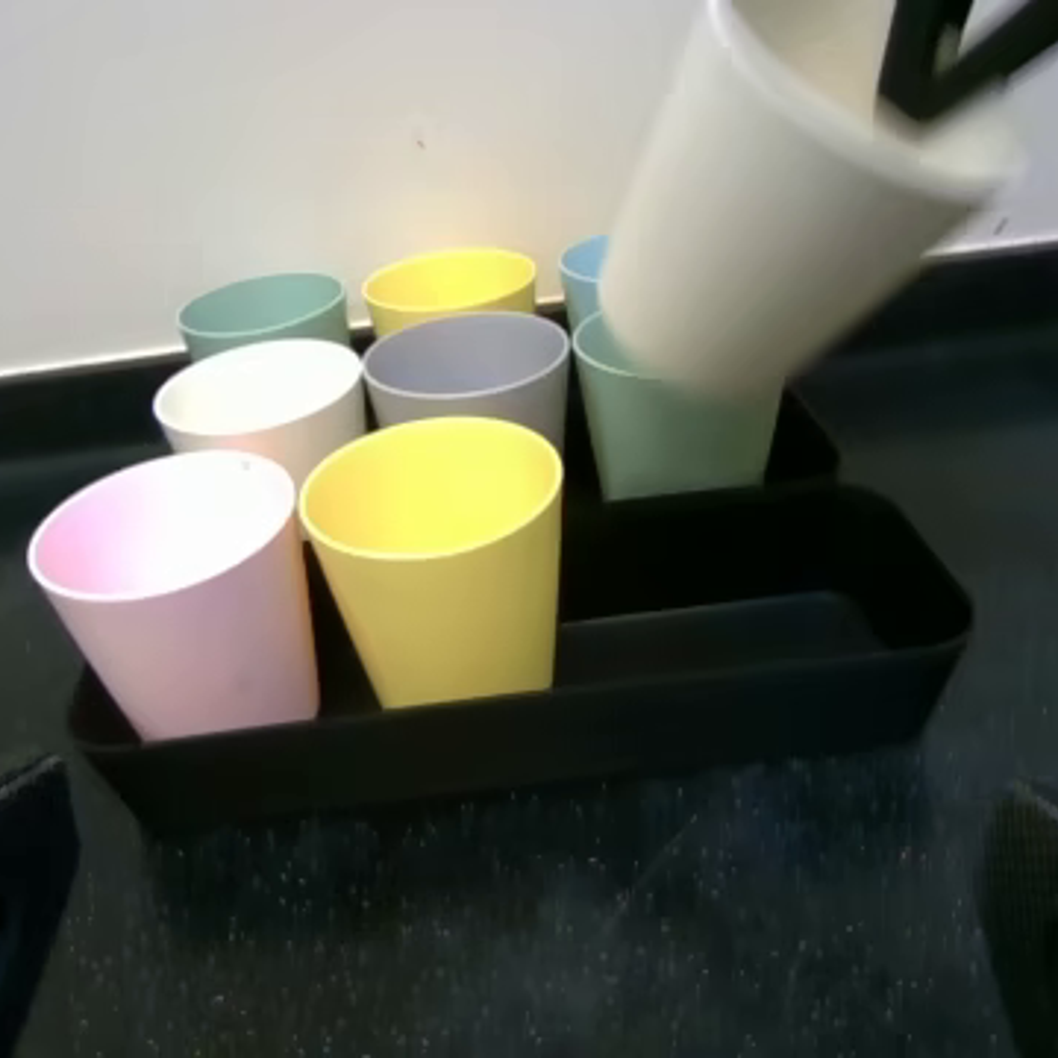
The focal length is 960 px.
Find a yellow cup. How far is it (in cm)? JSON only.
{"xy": [433, 498], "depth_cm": 30.1}
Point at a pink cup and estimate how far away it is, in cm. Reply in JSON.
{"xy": [107, 562], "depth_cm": 27.6}
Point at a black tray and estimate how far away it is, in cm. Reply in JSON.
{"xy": [768, 615], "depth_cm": 33.0}
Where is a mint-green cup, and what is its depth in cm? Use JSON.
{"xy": [683, 442], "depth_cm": 32.7}
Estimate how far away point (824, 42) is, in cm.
22.0
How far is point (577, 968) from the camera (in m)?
0.236
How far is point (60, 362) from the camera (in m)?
0.493
